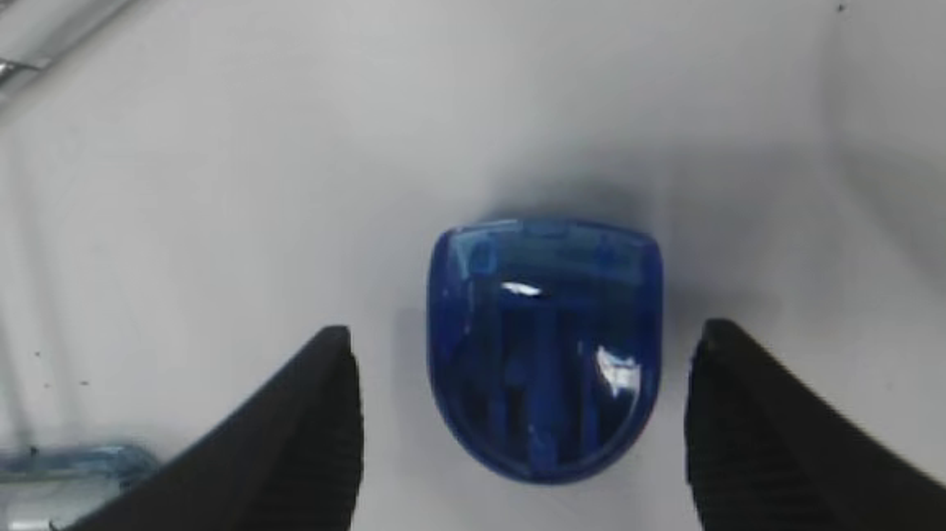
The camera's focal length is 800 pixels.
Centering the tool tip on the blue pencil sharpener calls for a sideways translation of 0.4cm to the right.
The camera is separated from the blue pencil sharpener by 12.2cm.
